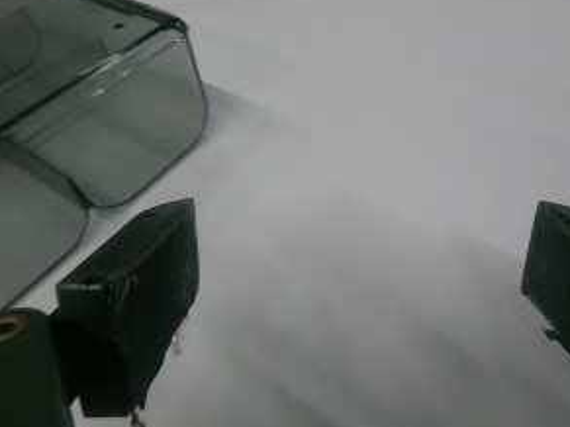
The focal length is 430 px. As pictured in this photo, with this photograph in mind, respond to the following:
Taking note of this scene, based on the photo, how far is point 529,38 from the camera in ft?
0.669

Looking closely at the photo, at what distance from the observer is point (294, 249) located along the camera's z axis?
142 millimetres

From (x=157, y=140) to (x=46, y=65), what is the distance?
114 millimetres

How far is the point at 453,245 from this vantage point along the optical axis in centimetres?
13.6

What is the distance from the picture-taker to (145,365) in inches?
2.87

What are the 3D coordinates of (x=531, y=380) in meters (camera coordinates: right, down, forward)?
(0.065, 0.044, 0.108)

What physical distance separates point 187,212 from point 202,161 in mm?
88

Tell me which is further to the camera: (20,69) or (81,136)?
(20,69)

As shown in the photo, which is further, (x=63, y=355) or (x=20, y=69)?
(x=20, y=69)

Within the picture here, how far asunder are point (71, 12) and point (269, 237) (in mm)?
135

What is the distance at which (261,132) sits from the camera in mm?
180

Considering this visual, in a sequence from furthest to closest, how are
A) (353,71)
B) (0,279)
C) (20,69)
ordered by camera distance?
(20,69), (353,71), (0,279)

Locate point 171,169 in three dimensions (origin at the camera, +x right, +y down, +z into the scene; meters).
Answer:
(-0.044, -0.018, 0.172)

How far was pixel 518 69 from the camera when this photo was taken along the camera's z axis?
0.189 metres

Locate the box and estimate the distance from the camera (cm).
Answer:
(51, 118), 12.5 cm

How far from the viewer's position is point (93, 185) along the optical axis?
147 millimetres

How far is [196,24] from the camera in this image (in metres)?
0.244

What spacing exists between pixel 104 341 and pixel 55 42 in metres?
0.206
